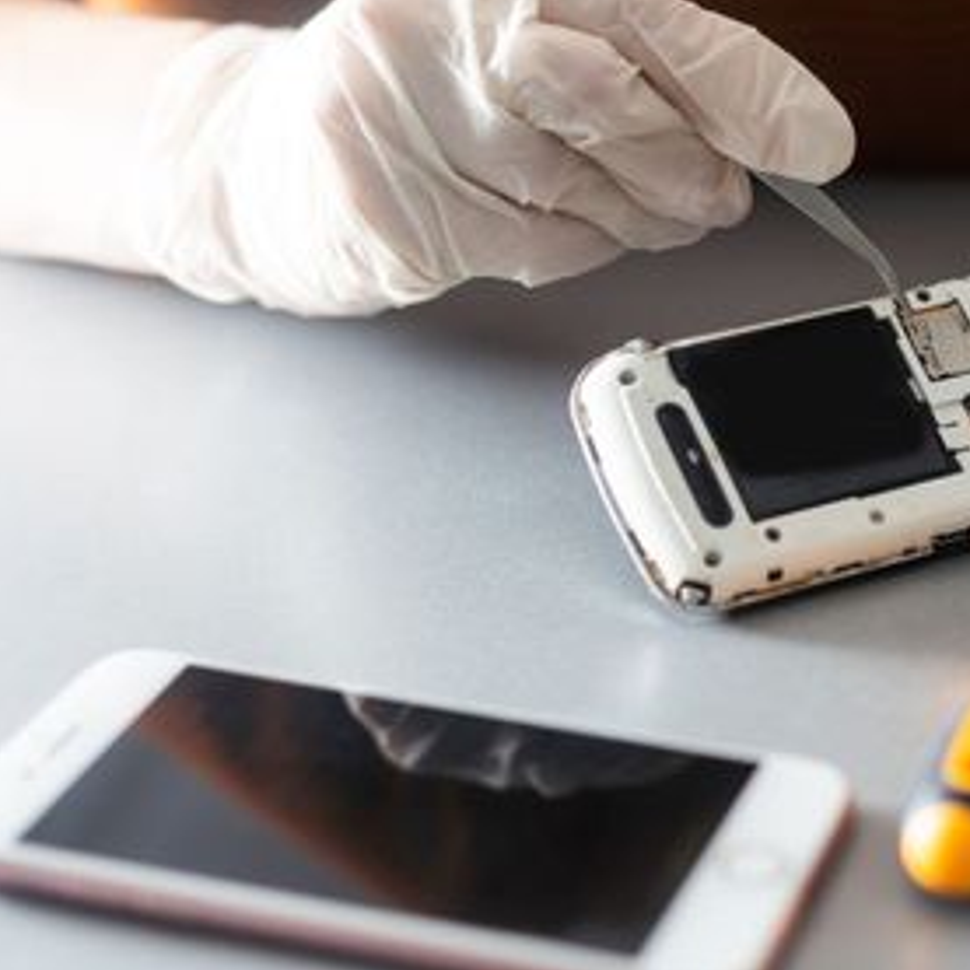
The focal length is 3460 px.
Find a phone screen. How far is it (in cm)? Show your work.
Location: (397, 810)
Opposite edges: (82, 775), (705, 845)
Size in pixels = √((705 − 82)² + (845 − 775)²) = 627 px
Physical size ≈ 10.5 cm
Distance from the camera = focal length × physical size ÷ size in pixels = 3460 × 10.5 ÷ 627 = 57.9 cm
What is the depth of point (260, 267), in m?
0.746
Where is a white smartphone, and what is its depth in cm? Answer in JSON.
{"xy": [845, 435], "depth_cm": 65.6}
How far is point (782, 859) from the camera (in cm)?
56.7
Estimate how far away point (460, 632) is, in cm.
64.1
